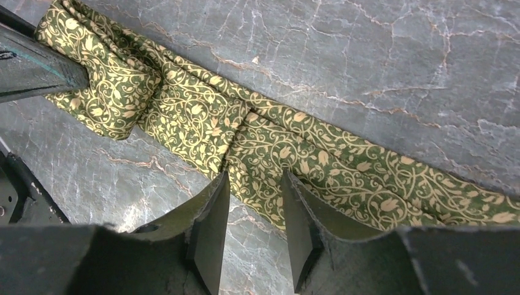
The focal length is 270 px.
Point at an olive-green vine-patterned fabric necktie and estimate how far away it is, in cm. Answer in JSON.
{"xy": [232, 131], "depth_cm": 15.8}
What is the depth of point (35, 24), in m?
0.248
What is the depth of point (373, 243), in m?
0.040
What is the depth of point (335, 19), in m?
0.142
